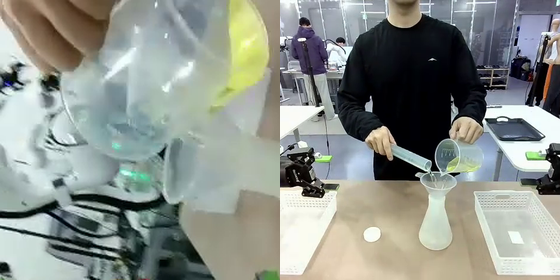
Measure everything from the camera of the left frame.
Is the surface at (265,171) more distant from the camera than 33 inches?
No.

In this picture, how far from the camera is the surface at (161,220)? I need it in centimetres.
Approx. 193.7 centimetres.

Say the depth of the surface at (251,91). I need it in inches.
Approx. 28.6 inches.

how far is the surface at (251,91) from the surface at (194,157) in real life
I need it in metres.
Approx. 0.409 metres.

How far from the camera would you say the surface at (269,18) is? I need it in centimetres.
Approx. 77.9 centimetres.

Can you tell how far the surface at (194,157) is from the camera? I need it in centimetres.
Approx. 35.8 centimetres.

